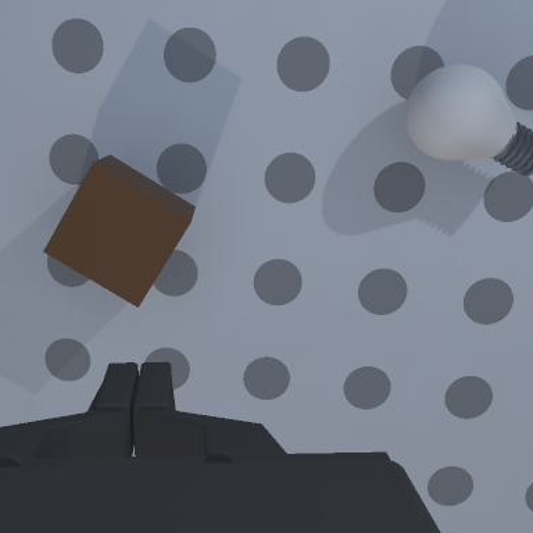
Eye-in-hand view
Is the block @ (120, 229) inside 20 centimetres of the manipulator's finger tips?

yep

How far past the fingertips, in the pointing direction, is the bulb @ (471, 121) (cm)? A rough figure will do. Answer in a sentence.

Counting only the direction the gripper points, the bulb @ (471, 121) is ahead of the jaw tips by 10 centimetres.

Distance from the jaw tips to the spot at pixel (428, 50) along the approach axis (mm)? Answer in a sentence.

Counting only the direction the gripper points, the spot at pixel (428, 50) is ahead of the jaw tips by 136 millimetres.

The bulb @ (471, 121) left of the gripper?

nope

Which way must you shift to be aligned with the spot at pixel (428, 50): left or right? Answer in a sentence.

For alignment with the spot at pixel (428, 50), the direction of travel is right.

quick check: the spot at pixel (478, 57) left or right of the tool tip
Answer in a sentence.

To grasp the spot at pixel (478, 57), the jaws have to slide right.

